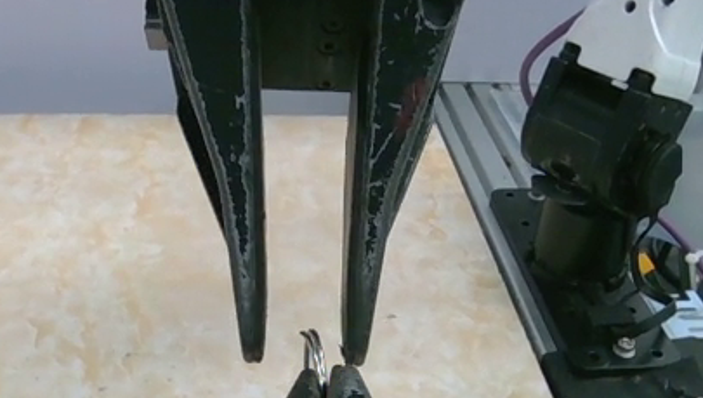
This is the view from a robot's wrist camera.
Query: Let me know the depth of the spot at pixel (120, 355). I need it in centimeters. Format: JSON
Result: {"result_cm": 43.4}
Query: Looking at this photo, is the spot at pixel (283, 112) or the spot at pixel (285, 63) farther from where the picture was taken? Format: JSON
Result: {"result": "spot at pixel (283, 112)"}
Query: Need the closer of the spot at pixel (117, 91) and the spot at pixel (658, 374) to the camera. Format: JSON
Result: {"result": "spot at pixel (658, 374)"}
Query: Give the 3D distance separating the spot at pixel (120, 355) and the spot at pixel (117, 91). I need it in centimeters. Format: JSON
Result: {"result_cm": 37.4}
